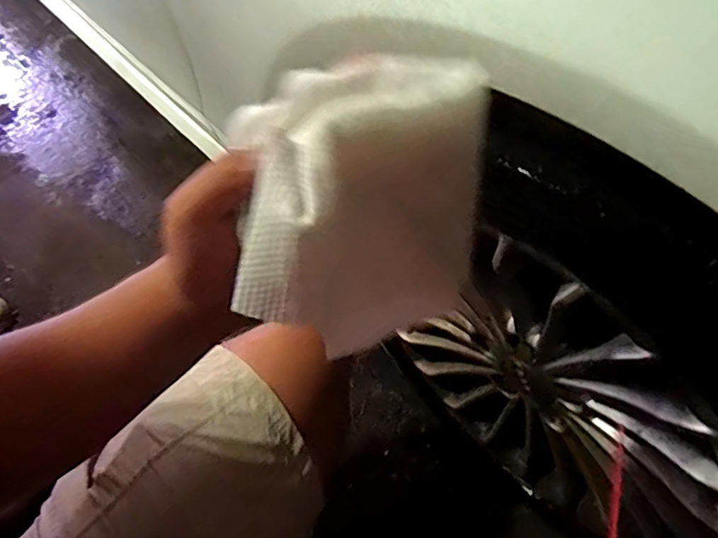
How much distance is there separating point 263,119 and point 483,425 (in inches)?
24.78

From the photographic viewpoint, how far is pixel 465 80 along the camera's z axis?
0.896 ft

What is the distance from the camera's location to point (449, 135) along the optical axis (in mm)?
298

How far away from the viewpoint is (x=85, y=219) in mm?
1230

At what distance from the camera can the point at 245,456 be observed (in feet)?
1.774

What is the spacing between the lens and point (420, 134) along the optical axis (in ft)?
0.967

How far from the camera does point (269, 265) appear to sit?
291 mm

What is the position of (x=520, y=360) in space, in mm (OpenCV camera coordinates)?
(173, 98, 604)

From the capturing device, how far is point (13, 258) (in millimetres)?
1197

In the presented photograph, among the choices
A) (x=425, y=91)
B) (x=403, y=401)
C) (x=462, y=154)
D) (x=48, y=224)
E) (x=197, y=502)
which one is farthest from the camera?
(x=48, y=224)

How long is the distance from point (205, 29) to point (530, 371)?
537 millimetres

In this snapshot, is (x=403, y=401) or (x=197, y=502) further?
(x=403, y=401)

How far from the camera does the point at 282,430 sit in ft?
1.835

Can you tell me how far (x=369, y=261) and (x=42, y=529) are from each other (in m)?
0.424

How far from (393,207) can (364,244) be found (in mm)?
26

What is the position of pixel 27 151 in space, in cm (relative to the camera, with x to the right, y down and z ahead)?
(-79.2, -28.0, 135.1)

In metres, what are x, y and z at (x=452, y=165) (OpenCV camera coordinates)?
(0.050, -0.056, 0.307)

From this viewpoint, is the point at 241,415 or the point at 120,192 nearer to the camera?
the point at 241,415

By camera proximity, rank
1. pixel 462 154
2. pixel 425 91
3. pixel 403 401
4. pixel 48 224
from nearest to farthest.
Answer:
pixel 425 91
pixel 462 154
pixel 403 401
pixel 48 224

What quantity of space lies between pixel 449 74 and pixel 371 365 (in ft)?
2.460

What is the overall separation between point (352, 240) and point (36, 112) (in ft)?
4.548

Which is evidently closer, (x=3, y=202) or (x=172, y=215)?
(x=172, y=215)

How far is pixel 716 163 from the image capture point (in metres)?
0.266
